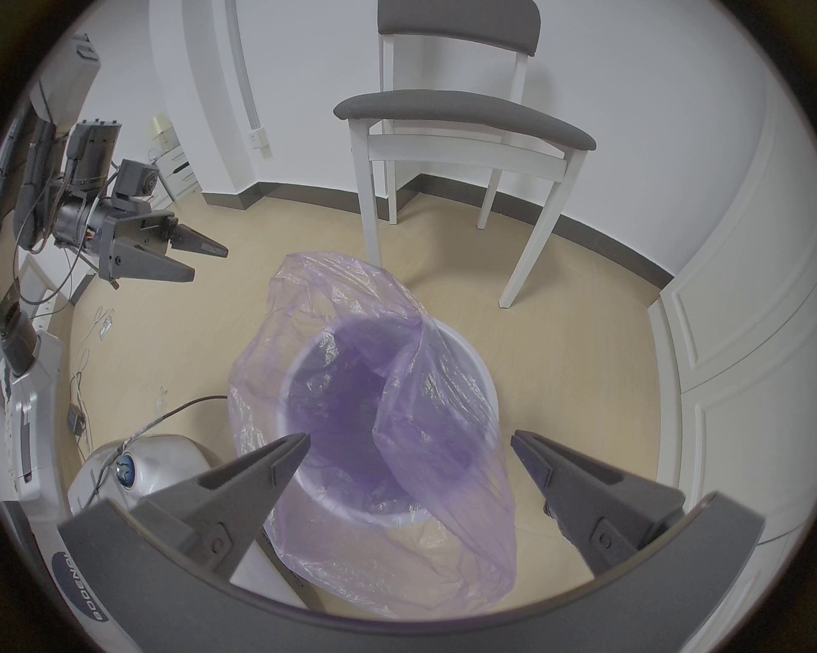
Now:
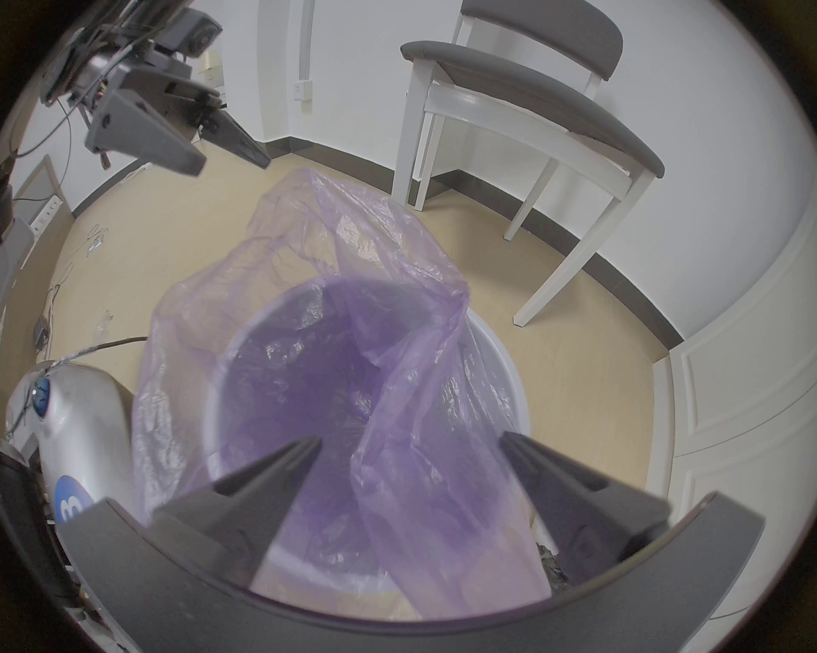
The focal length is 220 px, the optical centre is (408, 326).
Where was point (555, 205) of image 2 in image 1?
[517, 182]
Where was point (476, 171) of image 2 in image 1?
[437, 172]
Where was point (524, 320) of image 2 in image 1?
[508, 301]
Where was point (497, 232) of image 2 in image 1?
[469, 224]
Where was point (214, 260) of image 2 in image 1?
[226, 317]
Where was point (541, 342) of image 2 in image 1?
[528, 317]
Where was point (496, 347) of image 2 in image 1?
[463, 345]
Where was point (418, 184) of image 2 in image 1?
[386, 201]
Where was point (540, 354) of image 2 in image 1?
[529, 328]
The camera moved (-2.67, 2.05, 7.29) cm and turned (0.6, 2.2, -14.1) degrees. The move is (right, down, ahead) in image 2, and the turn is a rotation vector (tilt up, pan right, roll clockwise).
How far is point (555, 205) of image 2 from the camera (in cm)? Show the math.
In image 1: (517, 182)
Lens distortion: too large to triangulate
Depth by eye ≈ 65.4 cm
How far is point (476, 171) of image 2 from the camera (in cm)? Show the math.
In image 1: (437, 172)
Lens distortion: too large to triangulate
Depth by eye ≈ 74.5 cm
